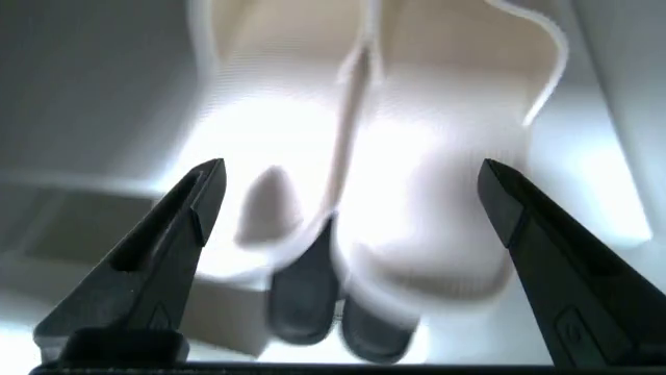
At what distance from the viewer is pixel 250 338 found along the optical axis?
0.350 m
